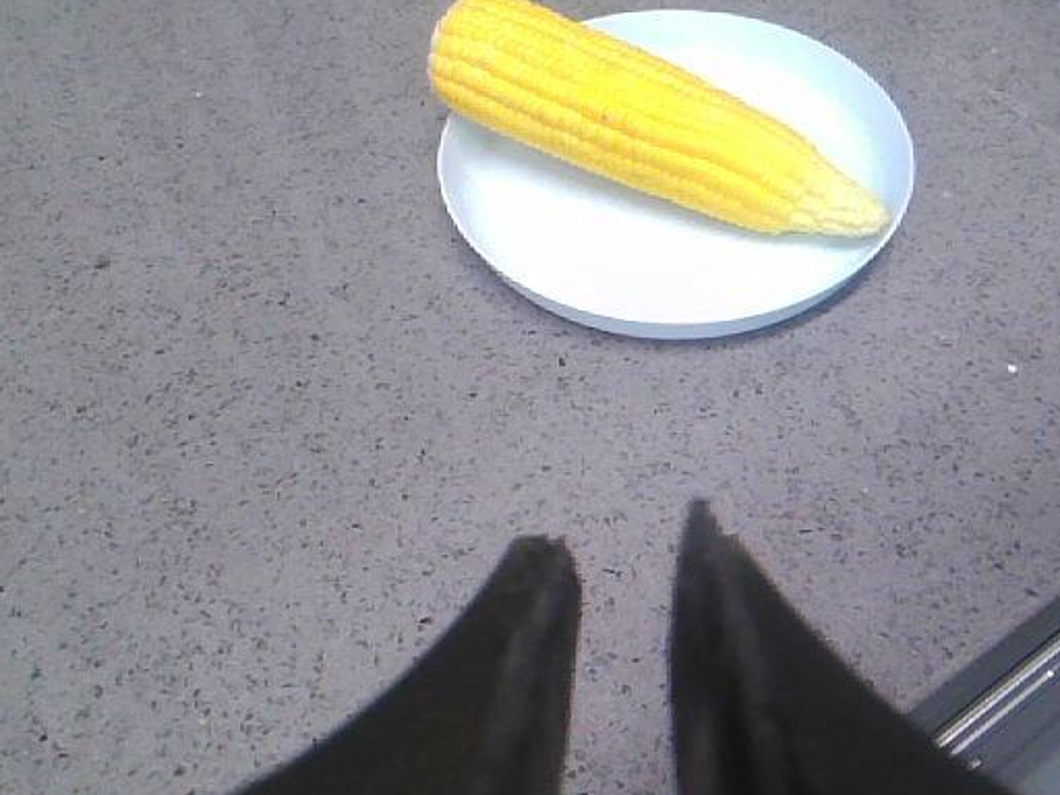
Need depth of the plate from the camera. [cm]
Approximately 38.0 cm.
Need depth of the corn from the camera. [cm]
Approximately 36.8 cm.
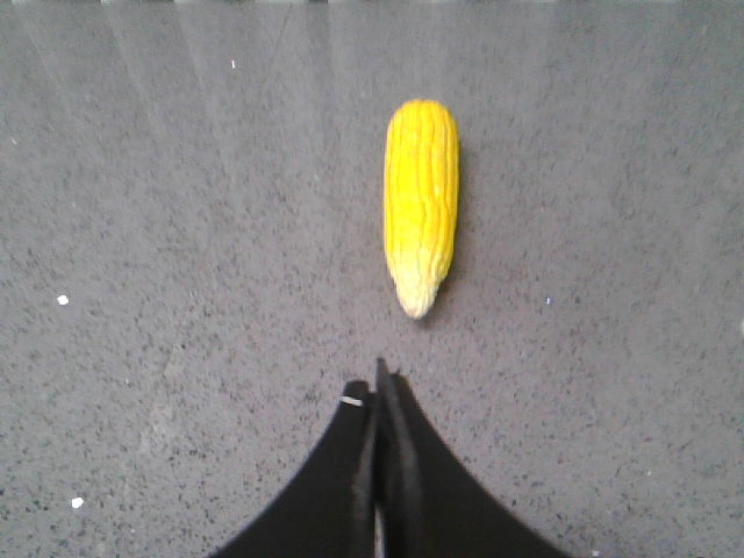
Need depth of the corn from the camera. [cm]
Approximately 37.2 cm.
